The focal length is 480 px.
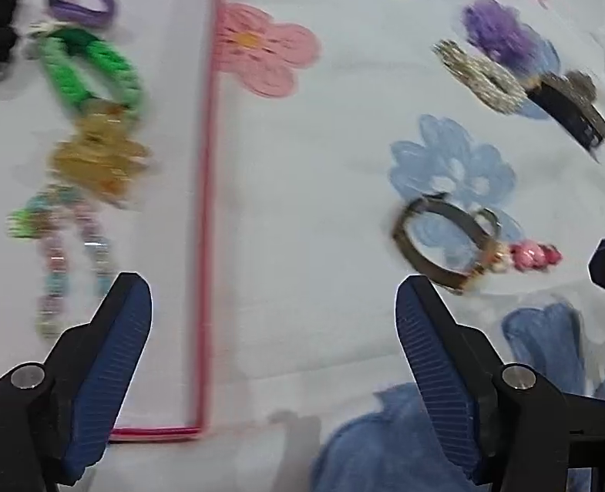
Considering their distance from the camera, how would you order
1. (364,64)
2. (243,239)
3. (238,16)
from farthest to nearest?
1. (364,64)
2. (238,16)
3. (243,239)

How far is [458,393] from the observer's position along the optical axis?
82mm

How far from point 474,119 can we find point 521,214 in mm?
79

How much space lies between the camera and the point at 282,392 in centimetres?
19.5

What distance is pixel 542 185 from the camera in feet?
1.108

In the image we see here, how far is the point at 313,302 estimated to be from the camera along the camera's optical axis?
8.74 inches

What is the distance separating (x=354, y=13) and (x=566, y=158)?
22.0cm

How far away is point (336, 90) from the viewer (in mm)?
287

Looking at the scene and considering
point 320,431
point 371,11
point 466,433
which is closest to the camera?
point 466,433

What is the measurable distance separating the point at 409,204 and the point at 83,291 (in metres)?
0.184

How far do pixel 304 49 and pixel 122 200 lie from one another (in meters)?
0.159

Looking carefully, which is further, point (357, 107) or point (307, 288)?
point (357, 107)

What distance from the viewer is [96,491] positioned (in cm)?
13.1

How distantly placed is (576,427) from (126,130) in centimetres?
19.3

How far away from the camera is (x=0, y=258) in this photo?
0.174 metres

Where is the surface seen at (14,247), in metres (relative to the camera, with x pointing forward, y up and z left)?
(0.178, -0.005, 0.123)

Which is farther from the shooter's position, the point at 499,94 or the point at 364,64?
the point at 499,94

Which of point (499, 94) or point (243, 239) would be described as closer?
point (243, 239)

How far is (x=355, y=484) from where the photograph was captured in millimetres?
170

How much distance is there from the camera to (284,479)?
0.158 metres

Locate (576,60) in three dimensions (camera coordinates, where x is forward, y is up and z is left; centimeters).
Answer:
(51.2, 22.4, -36.5)

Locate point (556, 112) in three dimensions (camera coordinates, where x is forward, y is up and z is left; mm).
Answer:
(394, 117, -244)

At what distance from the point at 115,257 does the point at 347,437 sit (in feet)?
0.390
